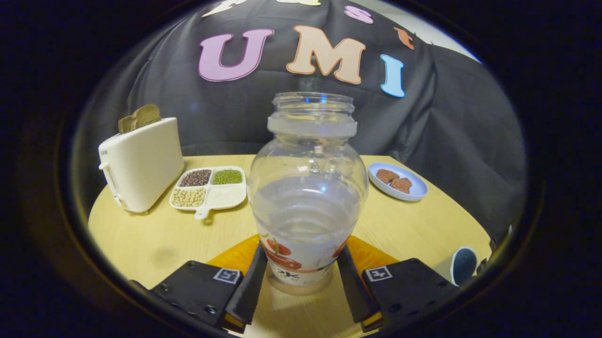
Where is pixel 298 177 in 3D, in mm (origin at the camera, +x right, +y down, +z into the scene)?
(-3, 1, 68)

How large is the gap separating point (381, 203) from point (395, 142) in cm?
61.5

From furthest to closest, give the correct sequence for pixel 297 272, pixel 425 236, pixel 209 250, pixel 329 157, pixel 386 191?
pixel 386 191 → pixel 425 236 → pixel 209 250 → pixel 297 272 → pixel 329 157

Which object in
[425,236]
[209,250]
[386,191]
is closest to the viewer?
[209,250]

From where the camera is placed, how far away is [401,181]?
38.8 cm

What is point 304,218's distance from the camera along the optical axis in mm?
68

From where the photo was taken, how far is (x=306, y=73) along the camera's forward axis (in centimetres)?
47.3

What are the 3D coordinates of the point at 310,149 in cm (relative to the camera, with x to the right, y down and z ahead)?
(0.2, -1.3, 6.7)

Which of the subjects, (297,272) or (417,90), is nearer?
(297,272)

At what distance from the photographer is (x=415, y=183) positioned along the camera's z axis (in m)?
0.397

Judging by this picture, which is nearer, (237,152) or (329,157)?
(329,157)

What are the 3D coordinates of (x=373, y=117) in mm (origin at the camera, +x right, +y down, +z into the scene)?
(326, -317, 644)

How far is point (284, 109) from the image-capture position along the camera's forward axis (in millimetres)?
62

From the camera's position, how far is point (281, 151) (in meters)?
0.071

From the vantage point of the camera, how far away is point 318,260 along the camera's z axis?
8.3 cm

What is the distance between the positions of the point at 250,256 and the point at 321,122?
109mm

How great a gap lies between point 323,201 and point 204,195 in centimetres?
22.2

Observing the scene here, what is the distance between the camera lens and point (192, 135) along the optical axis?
0.467 metres

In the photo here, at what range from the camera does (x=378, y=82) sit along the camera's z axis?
55.3 centimetres

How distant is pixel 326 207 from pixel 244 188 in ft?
0.707

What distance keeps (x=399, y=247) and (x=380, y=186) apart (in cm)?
19.6

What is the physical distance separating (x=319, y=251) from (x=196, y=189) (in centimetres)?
24.1

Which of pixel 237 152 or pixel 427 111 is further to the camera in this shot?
pixel 427 111
